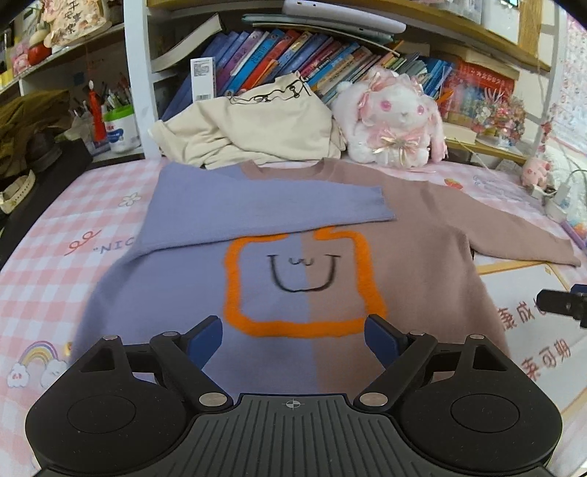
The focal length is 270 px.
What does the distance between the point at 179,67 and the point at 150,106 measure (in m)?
0.155

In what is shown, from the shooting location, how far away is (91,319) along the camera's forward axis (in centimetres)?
18.6

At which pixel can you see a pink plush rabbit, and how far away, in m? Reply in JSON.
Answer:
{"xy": [396, 117], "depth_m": 0.388}

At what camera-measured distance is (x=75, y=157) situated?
425mm

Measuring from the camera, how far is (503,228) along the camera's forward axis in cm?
32.3

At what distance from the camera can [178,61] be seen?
1.290 ft

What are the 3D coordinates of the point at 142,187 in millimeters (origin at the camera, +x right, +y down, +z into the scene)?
(-247, -107, 387)

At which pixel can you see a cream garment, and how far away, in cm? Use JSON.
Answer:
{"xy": [257, 128], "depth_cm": 43.6}

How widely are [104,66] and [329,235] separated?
817 millimetres

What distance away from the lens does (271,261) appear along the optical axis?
10.22 inches

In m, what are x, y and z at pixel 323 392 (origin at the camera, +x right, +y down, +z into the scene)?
(0.020, 0.095, 0.168)

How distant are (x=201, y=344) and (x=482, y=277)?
0.297 meters

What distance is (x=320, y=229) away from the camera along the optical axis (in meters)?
0.300

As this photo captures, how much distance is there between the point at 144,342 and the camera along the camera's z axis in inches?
7.37

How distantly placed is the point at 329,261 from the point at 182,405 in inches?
8.56

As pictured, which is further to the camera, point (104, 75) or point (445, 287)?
point (104, 75)

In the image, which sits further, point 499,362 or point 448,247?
point 448,247

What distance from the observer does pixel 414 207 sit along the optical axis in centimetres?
33.9
